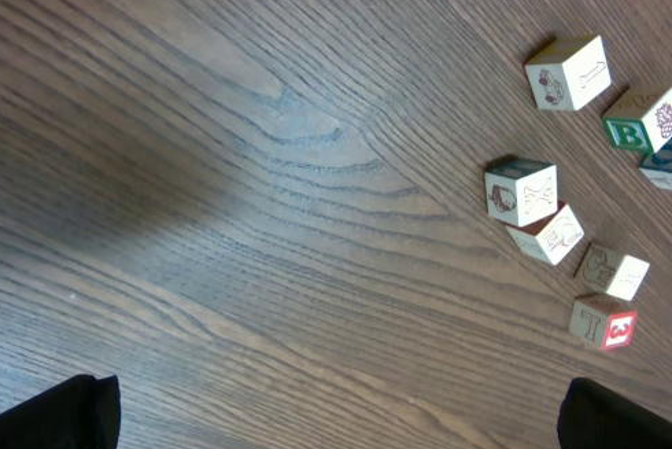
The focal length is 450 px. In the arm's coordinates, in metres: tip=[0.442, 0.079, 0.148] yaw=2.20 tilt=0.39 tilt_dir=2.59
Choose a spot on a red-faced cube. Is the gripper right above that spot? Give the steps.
Red-faced cube: at (602, 316)
Where the gripper would land: (216, 223)
Error right in the image ≈ 0.274 m
Error up in the image ≈ -0.088 m
Image right, in the arm's axes = (cos(yaw), sin(yaw)) = (cos(2.20), sin(2.20)) = (-0.589, 0.808)
Image up, in the arm's axes = (-sin(yaw), cos(yaw)) = (-0.808, -0.589)
Move = error right × image right + error up × image up = 0.274 × (-0.589, 0.808) + (-0.088) × (-0.808, -0.589) = (-0.090, 0.273) m
New position = tip + move = (0.442, 0.079) + (-0.090, 0.273) = (0.352, 0.352) m
Distance to move = √((-0.090)² + 0.273²) = 0.287 m
Lined up (within 0.02 m)? 0.287 ≥ 0.02, so no
